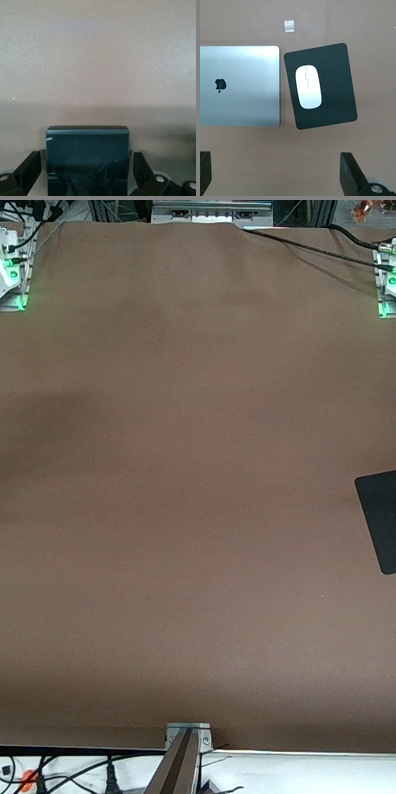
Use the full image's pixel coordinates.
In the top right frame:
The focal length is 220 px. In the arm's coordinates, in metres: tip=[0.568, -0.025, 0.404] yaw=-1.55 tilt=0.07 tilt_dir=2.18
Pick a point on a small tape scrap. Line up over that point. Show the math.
Small tape scrap: at (289, 26)
Spot straight below the gripper: (294, 78)
Offset right in the image ≈ -0.012 m
Offset up in the image ≈ 0.135 m
Image right, in the arm's axes = (cos(yaw), sin(yaw)) = (cos(-1.55), sin(-1.55)) = (0.021, -1.000)
Image up, in the arm's axes = (-sin(yaw), cos(yaw)) = (1.000, 0.021)
Move = offset right * image right + offset up * image up = -0.012 * (0.021, -1.000) + 0.135 * (1.000, 0.021) = (0.135, 0.015) m
New position = tip + move = (0.568, -0.025) + (0.135, 0.015) = (0.703, -0.010) m
Distance to move = sqrt(0.135^2 + 0.015^2) = 0.136 m
Already lined up (within 0.02 m)? 0.136 >= 0.02, so no
